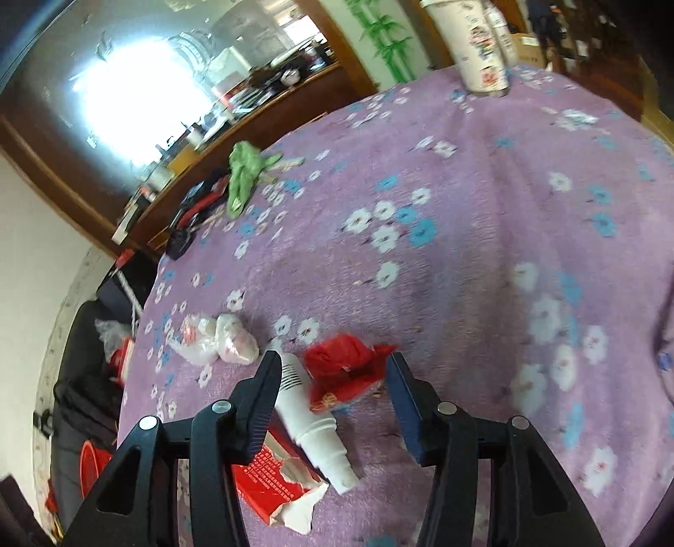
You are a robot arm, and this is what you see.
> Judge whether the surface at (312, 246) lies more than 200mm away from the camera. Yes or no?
Yes.
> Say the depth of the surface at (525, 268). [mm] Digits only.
129
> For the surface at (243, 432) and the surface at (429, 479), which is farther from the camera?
surface at (429, 479)
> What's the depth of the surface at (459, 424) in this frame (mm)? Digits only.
64
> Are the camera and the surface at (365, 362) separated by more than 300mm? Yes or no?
No.
